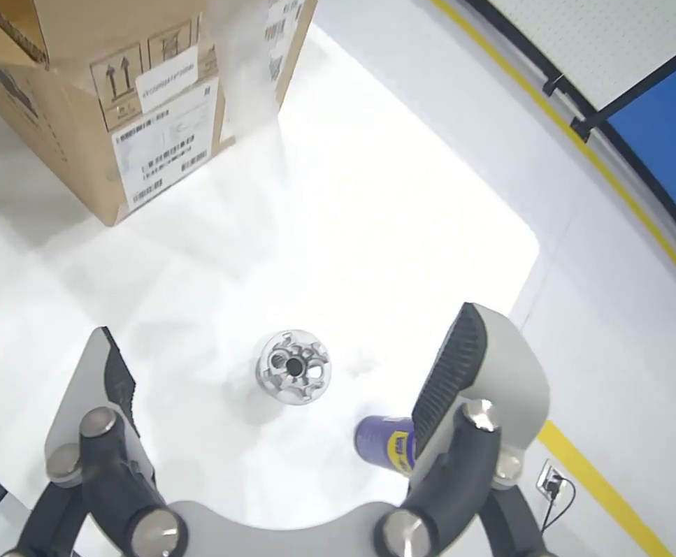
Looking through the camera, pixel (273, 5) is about 24.1 cm away.
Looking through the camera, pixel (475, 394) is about 8.1 cm away.
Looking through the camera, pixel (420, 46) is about 165.2 cm away.
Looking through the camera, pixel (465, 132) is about 157.9 cm away.
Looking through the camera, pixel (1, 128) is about 26.9 cm away.
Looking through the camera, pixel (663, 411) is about 156.9 cm away.
